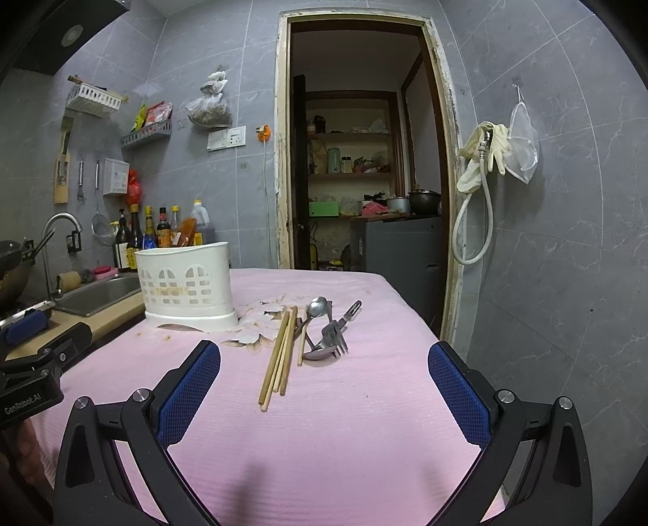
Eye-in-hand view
the white slotted utensil holder at [188, 283] vs the spoon at [314, 314] farther: spoon
the spot at [214, 234] distance from lens (cm): 91.2
the spot at [280, 397] depth (from camera) (cm): 20.7
deeper of the spot at [420, 294] and the pink cloth at [344, 405]: spot at [420, 294]
straight-line distance the spoon at [314, 314] to the spot at [420, 294] (cm): 112.5
range to the spot at [377, 343] (cm): 30.1
the spot at [169, 109] vs the spot at [322, 428] nearer: spot at [322, 428]
camera-to-spot at [335, 158] distance (cm): 205.8
